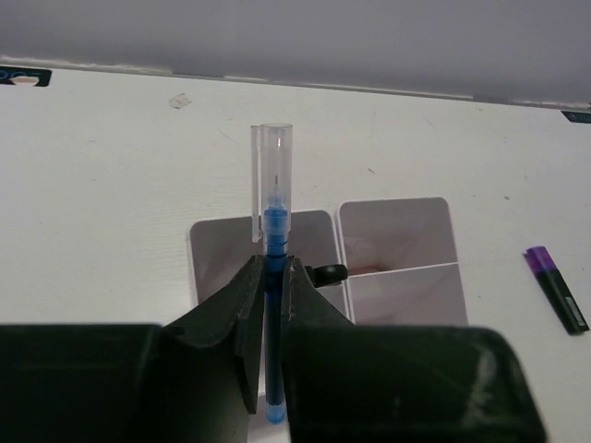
The camera's distance to the surface at x=94, y=101 is greater than its distance to the surface at x=80, y=269 by 11.7 cm.
The camera sees the surface at x=34, y=305 at a depth of 29.5 cm.
Between the surface at x=333, y=288 and the surface at x=84, y=344, the one lying at greater depth is the surface at x=333, y=288.
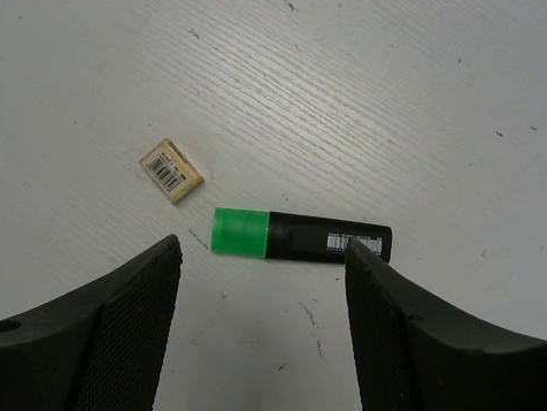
The camera's distance to the surface at x=361, y=266 is greater than its distance to the surface at x=503, y=392 by 7.0 cm.
The camera sees the surface at x=224, y=222 at a depth of 26.0 cm.
Between the surface at x=102, y=405 and the surface at x=460, y=37, the one lying at greater depth is the surface at x=460, y=37.
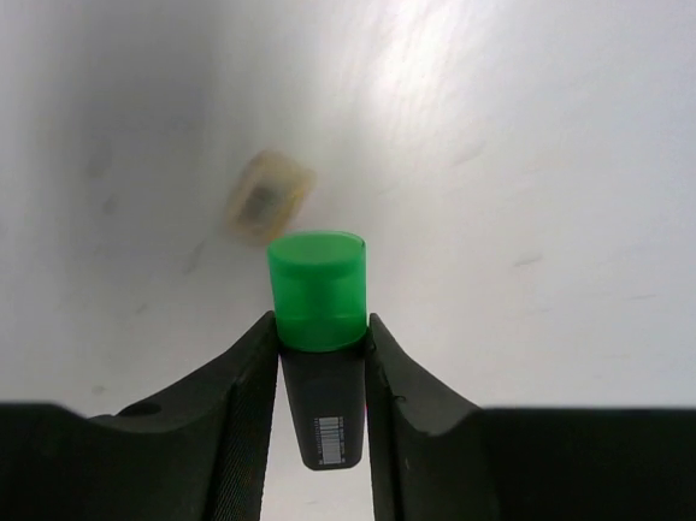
The camera sees the surface at x=662, y=396 at a depth of 27.0 cm.
Between the surface at x=407, y=58 and the surface at x=473, y=237, the one lying at greater depth is the surface at x=473, y=237.
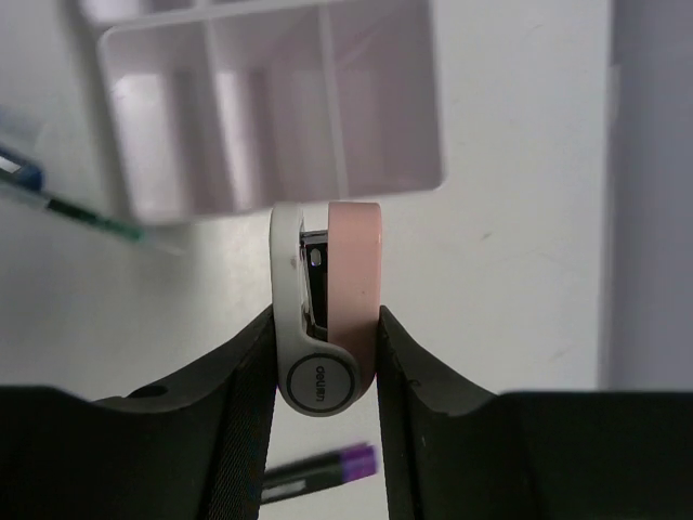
The camera sees the surface at x=250, y=16 at a depth of 19.8 cm.
Between the surface at x=257, y=249 and the surface at x=481, y=339, the one lying at greater depth is the surface at x=481, y=339.
